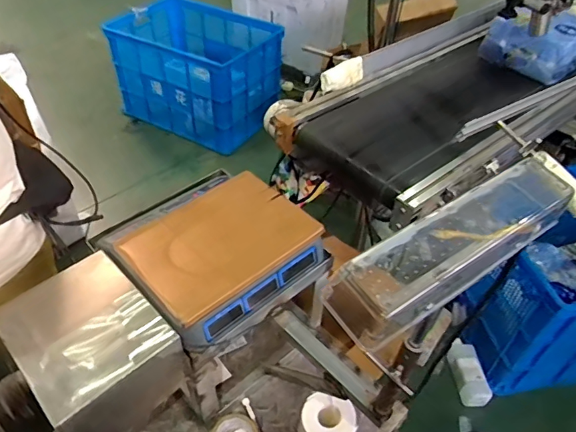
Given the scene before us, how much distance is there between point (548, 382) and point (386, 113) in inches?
50.32

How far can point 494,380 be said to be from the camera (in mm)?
1611

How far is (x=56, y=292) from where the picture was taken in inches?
29.56

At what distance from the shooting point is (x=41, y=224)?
0.879 metres

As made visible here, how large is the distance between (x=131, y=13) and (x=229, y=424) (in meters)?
2.305

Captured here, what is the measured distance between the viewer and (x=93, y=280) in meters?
0.776

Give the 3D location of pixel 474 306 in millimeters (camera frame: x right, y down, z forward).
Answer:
(629, 308, 1583)

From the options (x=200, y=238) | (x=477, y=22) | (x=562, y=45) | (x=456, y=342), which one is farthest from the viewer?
(x=456, y=342)

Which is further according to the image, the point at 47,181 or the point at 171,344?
the point at 47,181

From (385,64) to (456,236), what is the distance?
38.32 inches

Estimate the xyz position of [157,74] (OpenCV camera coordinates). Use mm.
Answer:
(-685, -743, 2394)

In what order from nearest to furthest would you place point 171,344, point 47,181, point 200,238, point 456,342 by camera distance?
point 171,344
point 200,238
point 47,181
point 456,342

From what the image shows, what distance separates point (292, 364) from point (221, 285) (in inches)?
13.04

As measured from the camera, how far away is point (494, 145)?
949 mm

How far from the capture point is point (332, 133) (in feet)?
3.509

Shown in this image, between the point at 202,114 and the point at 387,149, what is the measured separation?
159.1 centimetres

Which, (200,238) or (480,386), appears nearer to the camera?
(200,238)

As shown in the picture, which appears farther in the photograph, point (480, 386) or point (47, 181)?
point (480, 386)

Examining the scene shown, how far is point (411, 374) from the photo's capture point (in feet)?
5.366

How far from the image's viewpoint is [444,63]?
50.51 inches

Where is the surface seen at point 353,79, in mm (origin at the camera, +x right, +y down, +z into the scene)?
(146, -306, 1044)

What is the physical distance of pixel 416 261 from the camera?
0.415 m

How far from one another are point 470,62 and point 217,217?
899 mm
